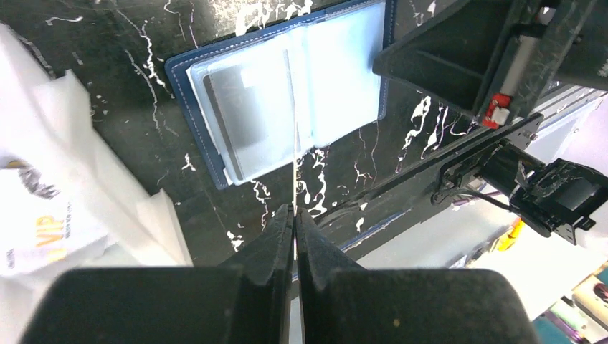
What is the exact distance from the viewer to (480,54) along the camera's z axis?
170 millimetres

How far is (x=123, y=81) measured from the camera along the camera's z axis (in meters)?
0.162

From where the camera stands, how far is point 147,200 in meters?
0.203

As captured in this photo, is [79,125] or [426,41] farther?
[426,41]

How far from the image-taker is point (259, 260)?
0.082 m

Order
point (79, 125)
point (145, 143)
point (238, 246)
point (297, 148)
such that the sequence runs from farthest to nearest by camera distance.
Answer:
point (238, 246) → point (297, 148) → point (145, 143) → point (79, 125)

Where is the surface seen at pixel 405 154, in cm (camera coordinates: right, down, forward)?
(11.9, -2.3, 34.4)

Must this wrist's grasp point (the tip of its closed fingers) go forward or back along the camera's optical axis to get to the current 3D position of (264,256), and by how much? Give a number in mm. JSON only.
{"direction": "back", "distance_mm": 64}

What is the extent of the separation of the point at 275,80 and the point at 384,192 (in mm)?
230

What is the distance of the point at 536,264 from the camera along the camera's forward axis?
1208 millimetres

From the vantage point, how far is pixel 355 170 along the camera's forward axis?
31.4 cm

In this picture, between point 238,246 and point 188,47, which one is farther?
point 238,246

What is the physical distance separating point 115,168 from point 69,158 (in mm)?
82

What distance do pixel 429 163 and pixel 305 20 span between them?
26.4cm

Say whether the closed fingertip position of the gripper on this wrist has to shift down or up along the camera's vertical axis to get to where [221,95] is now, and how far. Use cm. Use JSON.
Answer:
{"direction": "up", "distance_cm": 6.4}

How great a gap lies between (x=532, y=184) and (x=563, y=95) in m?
0.192

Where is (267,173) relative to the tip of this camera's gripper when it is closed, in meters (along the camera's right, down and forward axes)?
(-0.023, -0.019, 0.108)

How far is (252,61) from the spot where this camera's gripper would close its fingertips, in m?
0.091

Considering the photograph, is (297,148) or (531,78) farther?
(297,148)

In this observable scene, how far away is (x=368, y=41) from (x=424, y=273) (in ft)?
0.700

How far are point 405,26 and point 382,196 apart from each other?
200 mm

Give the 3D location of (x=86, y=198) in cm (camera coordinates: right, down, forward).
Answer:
(-7.4, 0.8, 10.8)

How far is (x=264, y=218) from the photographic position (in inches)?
11.48

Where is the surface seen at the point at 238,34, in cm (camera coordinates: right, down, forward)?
(-3.4, -8.1, 17.6)

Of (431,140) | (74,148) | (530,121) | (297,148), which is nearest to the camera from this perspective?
(74,148)

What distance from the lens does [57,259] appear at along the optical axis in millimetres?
199

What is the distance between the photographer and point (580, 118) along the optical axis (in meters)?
0.563
